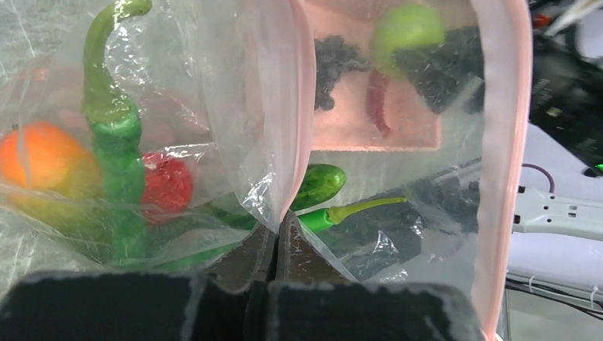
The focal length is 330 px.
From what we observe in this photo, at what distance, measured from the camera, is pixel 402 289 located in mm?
33

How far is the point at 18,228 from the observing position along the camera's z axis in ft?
0.839

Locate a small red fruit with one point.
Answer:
(167, 183)

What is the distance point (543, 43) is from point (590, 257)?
2.174ft

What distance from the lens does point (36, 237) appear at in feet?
0.883

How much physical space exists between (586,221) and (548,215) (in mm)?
41

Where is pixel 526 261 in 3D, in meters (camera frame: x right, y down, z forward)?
(0.535, 0.216, 0.784)

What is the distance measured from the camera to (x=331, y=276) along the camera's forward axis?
7.8 centimetres

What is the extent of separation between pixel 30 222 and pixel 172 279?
31.3 cm

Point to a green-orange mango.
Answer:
(41, 163)

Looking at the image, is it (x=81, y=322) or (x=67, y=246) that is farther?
(x=67, y=246)

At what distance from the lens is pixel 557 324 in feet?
2.610

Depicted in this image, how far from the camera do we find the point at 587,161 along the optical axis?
26.8 centimetres

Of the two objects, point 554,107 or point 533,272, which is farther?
point 533,272

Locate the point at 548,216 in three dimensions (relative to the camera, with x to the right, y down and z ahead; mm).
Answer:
(345, 65, 461)

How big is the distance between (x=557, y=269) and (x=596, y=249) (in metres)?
0.090

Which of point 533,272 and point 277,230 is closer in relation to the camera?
point 277,230

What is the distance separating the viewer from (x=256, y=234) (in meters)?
0.109

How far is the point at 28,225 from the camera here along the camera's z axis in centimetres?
26.4
